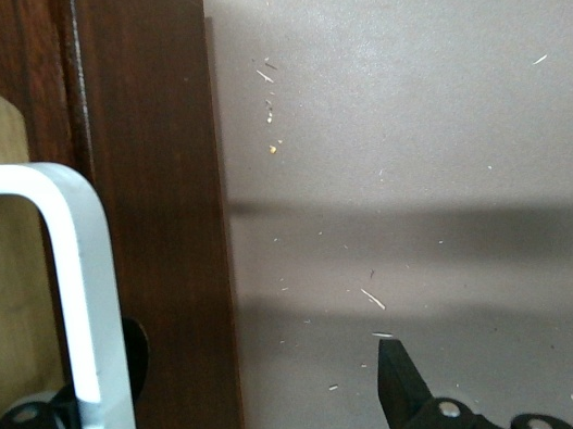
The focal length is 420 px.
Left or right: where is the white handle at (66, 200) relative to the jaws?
left
